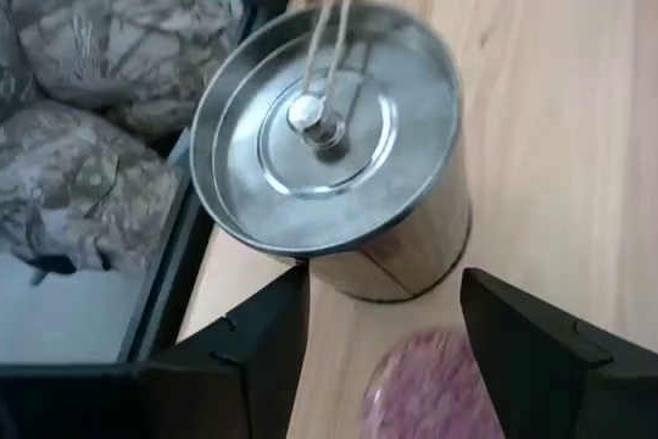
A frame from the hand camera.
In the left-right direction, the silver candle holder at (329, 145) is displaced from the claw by 1.6 centimeters left.
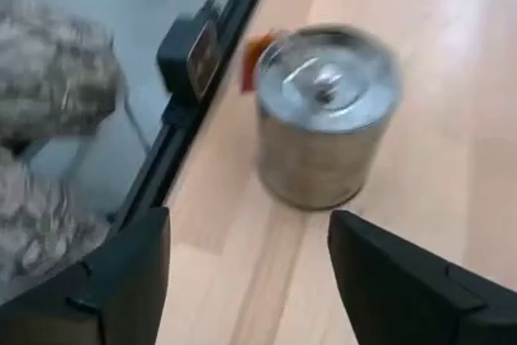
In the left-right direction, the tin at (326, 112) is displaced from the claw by 4.4 centimeters right.
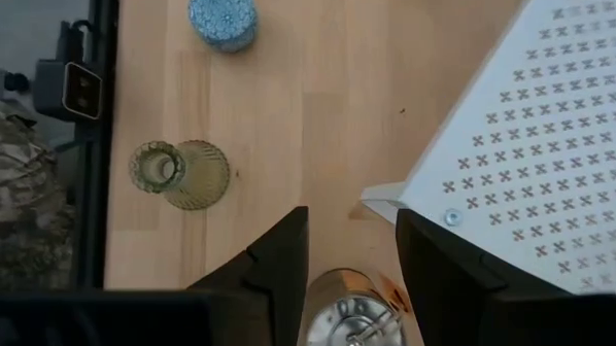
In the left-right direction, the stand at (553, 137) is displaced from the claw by 12.3 centimeters right.
